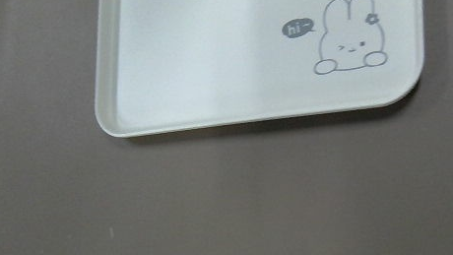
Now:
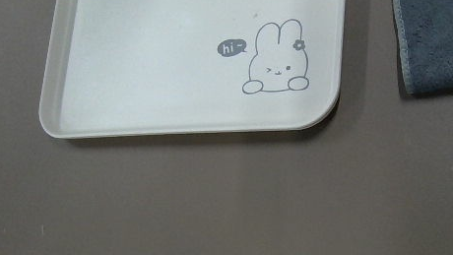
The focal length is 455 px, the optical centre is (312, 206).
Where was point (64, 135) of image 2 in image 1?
[125, 133]
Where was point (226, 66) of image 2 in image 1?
[293, 47]
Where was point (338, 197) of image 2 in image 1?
[430, 172]
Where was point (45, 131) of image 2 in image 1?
[104, 131]
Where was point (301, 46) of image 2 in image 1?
[375, 20]
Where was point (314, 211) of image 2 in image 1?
[406, 189]
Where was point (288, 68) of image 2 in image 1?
[362, 44]
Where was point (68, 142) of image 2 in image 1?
[129, 141]
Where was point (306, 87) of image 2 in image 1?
[385, 62]
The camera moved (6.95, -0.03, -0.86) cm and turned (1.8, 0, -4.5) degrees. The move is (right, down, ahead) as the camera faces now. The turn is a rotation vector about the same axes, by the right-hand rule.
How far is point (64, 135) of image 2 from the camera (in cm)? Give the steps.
Match in image 1: (125, 133)
Lens distortion: small
Without the rotation = (125, 133) rotated by (-1.8, 0, 4.5) degrees = (132, 133)
Shift in x = 132 - 64 = 68 px
Pixels from centre = 132 - 312 = -180 px
Depth = (focal length * move right - pixels from centre * move ahead) / shift = (455 * 6.95 - (-180) * (-0.86)) / 68 = (3162.25 - 154.8) / 68 = 3007.45 / 68 = 44.2 cm
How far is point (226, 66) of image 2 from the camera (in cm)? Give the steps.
Match in image 1: (293, 47)
Lens distortion: small
Without the rotation = (293, 47) rotated by (-1.8, 0, 4.5) degrees = (305, 62)
Shift in x = 305 - 226 = 79 px
Pixels from centre = 305 - 312 = -7 px
Depth = (focal length * move right - pixels from centre * move ahead) / shift = (455 * 6.95 - (-7) * (-0.86)) / 79 = (3162.25 - 6.02) / 79 = 3156.23 / 79 = 40.0 cm
